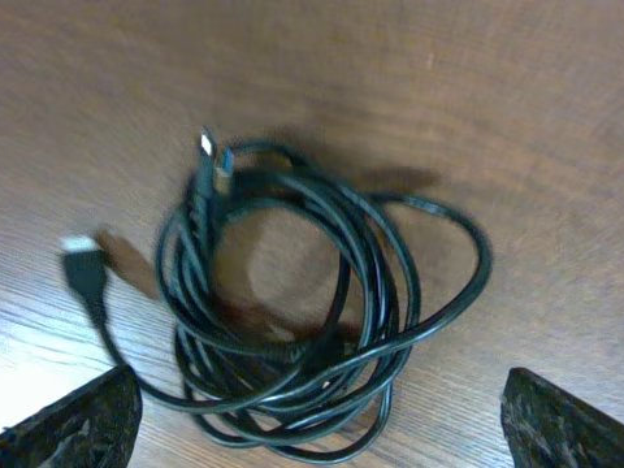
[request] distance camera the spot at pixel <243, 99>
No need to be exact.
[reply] 23 centimeters
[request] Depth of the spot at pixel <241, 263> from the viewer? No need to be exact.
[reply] 23 centimeters
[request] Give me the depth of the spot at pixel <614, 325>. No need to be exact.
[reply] 19 centimeters
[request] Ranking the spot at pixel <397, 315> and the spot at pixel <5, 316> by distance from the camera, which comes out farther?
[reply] the spot at pixel <5, 316>
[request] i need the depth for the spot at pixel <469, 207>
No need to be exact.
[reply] 20 centimeters
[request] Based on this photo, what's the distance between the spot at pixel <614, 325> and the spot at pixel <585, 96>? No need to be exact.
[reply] 11 centimeters
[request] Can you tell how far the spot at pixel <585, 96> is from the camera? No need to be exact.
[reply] 19 centimeters
